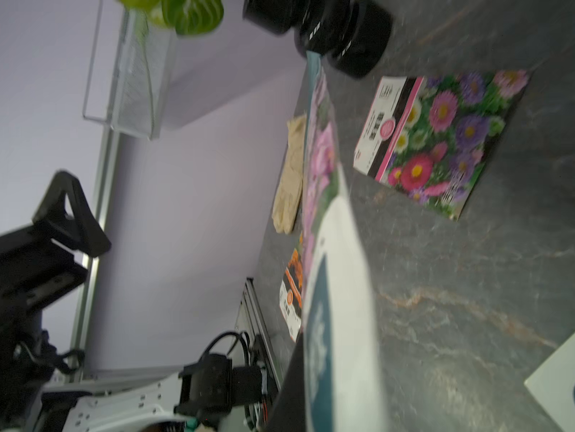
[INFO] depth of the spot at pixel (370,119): 12.1 in
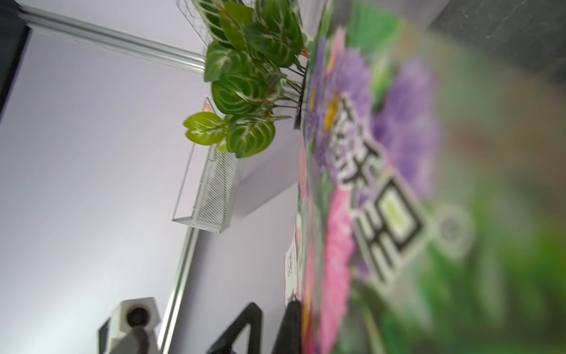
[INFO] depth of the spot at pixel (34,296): 23.7 in
